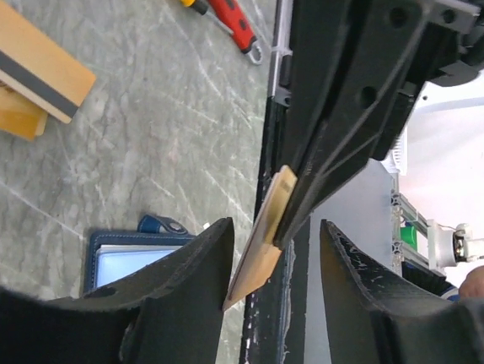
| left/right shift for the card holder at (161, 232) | Left: 108 millimetres. |
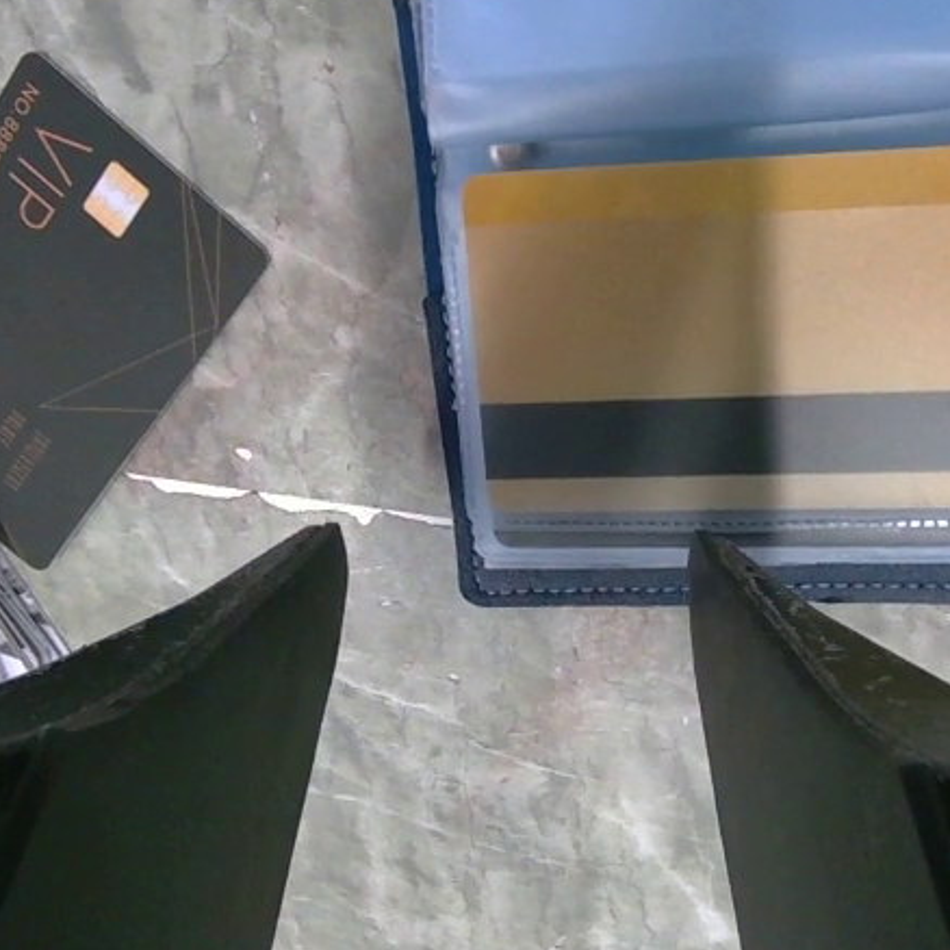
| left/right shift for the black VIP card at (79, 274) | Left: 80 millimetres. |
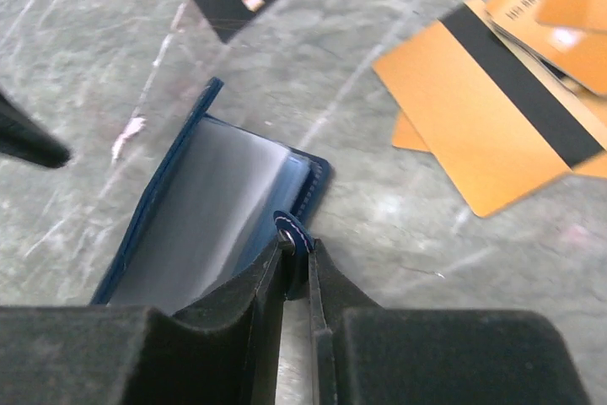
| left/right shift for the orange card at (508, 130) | Right: 82 millimetres. |
